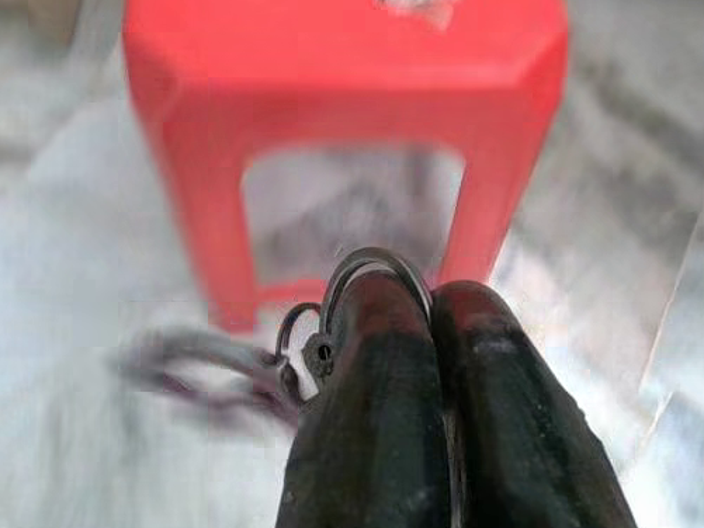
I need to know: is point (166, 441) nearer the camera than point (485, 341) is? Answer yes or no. no
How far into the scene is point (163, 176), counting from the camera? 40.3 cm
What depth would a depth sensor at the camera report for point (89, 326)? 72.8 cm
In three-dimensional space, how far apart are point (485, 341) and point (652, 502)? 75.0 cm
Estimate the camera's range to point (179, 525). 64.9 cm
